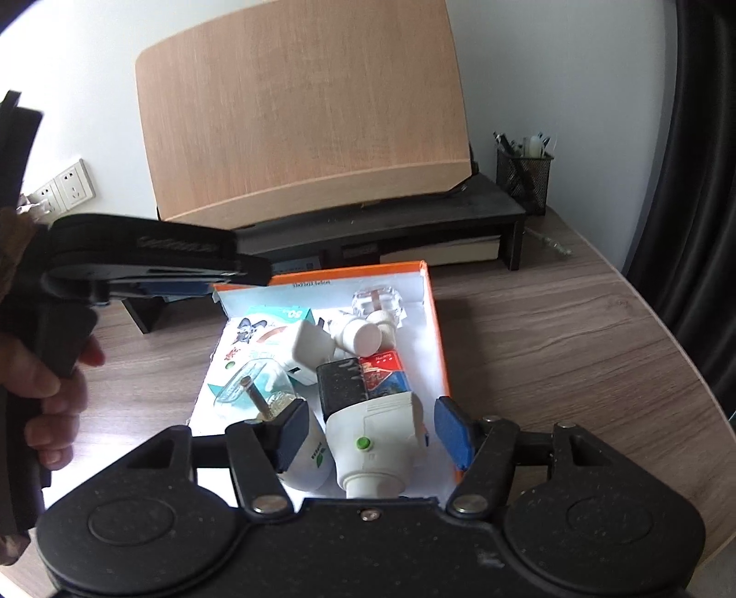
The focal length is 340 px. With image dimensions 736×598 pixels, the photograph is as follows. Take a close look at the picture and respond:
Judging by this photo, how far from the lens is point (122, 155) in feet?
1.356

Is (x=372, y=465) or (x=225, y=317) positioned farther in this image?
(x=225, y=317)

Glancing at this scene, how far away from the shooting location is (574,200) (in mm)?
559

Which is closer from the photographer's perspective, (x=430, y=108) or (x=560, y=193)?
(x=430, y=108)

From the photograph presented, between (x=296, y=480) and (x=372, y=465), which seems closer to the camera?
(x=372, y=465)

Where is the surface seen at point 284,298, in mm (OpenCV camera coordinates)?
(-92, -26, 359)

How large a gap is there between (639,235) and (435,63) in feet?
2.081

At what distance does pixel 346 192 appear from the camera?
36.4cm

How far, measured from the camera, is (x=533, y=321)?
12.65 inches

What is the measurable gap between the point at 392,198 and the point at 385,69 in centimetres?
15.7

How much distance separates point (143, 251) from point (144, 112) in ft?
1.202

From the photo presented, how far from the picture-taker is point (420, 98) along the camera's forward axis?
0.326 m

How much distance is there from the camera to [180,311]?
416 millimetres

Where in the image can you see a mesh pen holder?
(525, 177)

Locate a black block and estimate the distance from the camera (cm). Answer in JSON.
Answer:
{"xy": [343, 384], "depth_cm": 24.2}

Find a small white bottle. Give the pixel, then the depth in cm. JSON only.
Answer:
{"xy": [364, 336], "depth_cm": 27.8}

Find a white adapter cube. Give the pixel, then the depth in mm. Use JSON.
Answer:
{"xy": [308, 345], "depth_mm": 268}

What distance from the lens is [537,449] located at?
0.270ft

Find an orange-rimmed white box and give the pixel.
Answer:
(439, 331)

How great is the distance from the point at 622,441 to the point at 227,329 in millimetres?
412

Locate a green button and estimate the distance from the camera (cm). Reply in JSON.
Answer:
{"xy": [363, 443], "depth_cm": 17.8}

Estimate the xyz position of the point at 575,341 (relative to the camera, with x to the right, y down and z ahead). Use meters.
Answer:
(0.201, 0.019, 0.294)

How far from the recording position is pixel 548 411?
24.7 cm
